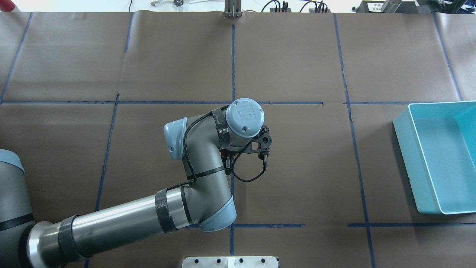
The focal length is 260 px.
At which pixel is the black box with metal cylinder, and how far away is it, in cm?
(375, 6), 109.7 cm
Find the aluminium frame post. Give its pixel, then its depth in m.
(232, 8), 0.992 m
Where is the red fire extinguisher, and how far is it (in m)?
(5, 5), 1.141 m
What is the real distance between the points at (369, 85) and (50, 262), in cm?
100.6
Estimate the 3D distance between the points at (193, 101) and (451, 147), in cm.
86.0
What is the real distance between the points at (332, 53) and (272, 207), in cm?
61.1
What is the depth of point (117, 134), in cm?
85.5
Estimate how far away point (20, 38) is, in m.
0.983
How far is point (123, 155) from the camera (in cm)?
82.7
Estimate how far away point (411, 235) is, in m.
0.757
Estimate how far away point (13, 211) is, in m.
0.455
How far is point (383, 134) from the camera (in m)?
0.860
